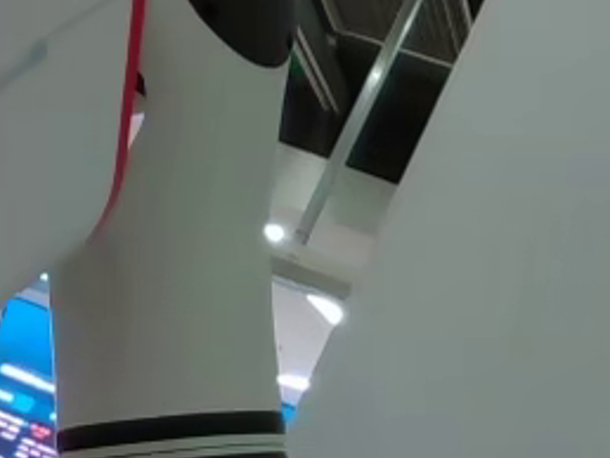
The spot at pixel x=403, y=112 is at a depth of 3983 millimetres.
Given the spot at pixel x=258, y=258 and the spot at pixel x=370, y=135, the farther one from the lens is the spot at pixel x=370, y=135.
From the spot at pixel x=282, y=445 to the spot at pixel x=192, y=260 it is 65 millimetres.
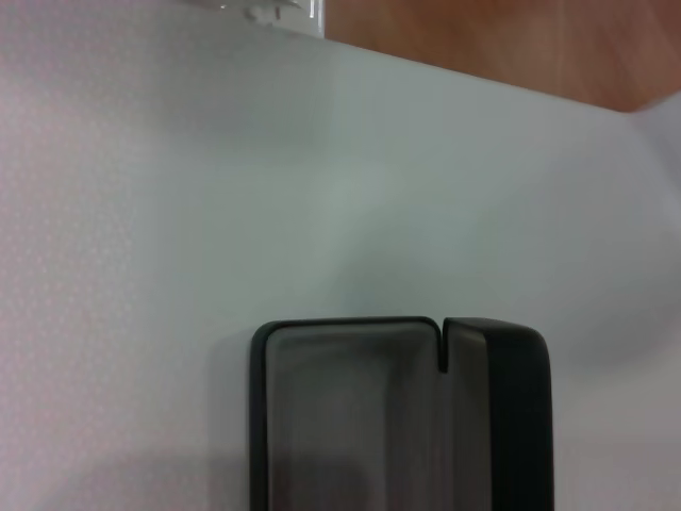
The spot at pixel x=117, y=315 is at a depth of 208 millimetres.
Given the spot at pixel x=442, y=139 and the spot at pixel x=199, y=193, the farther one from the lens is the spot at pixel x=442, y=139.
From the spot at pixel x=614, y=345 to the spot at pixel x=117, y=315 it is 217 millimetres.
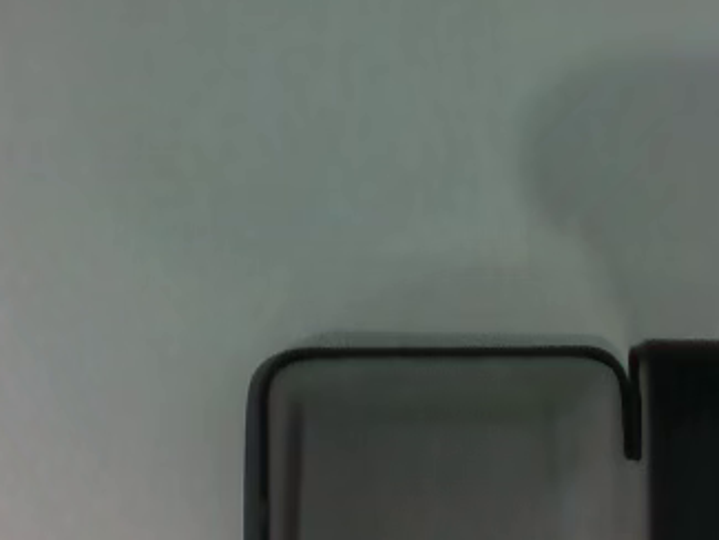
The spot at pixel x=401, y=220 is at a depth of 256 millimetres.
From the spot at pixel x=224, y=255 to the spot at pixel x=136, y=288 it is 17 millimetres.
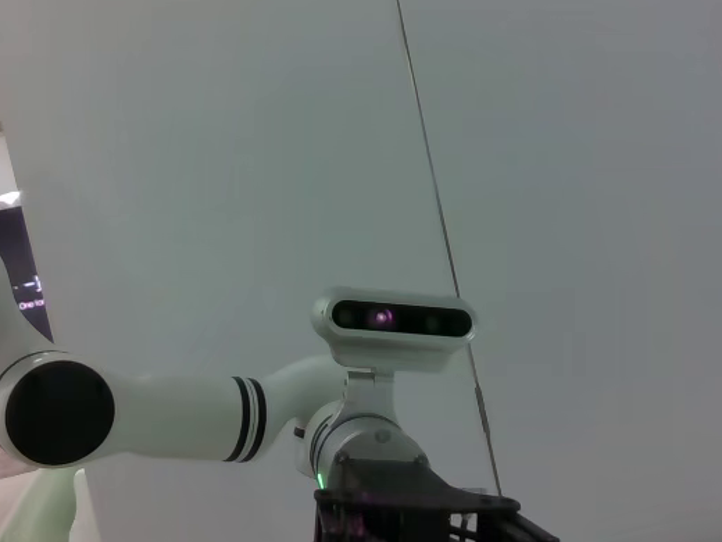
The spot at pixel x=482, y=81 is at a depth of 812 millimetres.
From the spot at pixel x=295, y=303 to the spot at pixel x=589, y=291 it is 282 millimetres.
